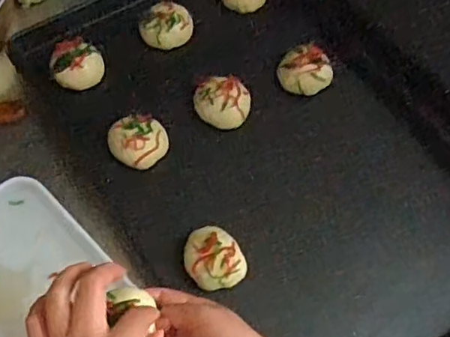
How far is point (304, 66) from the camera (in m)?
0.729
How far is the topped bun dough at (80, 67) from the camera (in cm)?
75.2
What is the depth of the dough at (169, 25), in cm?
79.0
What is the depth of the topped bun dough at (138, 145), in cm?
70.1
